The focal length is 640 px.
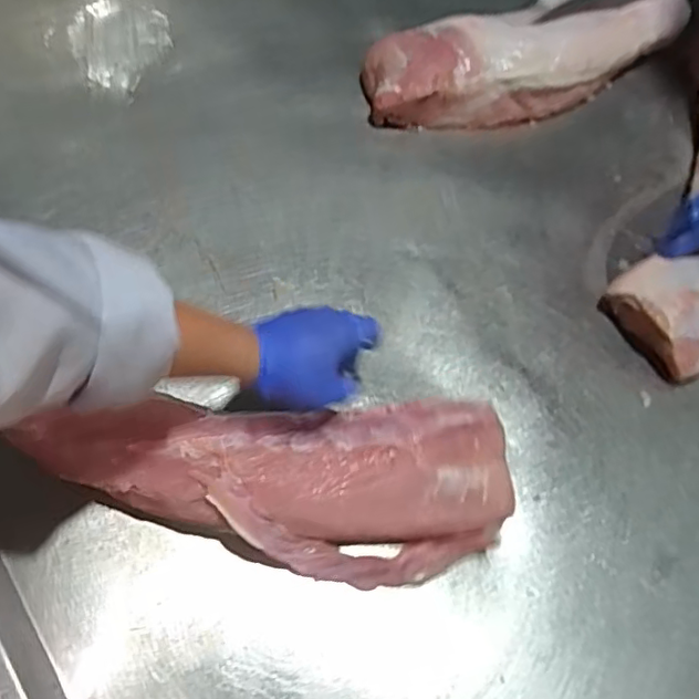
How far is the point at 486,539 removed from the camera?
57.0 cm

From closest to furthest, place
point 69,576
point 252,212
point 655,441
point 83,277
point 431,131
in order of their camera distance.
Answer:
point 83,277 < point 69,576 < point 655,441 < point 252,212 < point 431,131

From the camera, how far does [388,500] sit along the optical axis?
1.798 feet

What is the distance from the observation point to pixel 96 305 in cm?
38.2

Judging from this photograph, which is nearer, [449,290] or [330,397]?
[330,397]

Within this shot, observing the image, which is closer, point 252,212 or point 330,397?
point 330,397

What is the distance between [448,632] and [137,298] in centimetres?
38.6

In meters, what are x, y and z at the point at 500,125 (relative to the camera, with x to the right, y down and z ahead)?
(0.173, -0.260, 0.845)

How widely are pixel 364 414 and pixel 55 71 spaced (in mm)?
599

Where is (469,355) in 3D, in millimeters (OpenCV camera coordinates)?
(119, 10, 683)

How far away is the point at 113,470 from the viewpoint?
51.1 cm

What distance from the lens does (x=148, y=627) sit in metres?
0.51

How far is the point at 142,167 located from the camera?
2.454 ft

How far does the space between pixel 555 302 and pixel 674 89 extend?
0.35 meters

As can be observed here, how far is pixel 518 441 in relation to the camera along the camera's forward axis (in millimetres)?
642

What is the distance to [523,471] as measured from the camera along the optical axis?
0.63 m

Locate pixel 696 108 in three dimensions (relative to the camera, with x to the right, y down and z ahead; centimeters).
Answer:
(40.5, -27.7, 87.7)

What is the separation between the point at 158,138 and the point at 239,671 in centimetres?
59.5

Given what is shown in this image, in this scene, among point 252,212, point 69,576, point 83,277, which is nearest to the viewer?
point 83,277

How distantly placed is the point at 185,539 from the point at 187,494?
0.207 ft

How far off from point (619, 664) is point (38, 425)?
537 mm

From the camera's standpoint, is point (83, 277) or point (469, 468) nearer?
point (83, 277)

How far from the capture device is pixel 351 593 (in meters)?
0.55
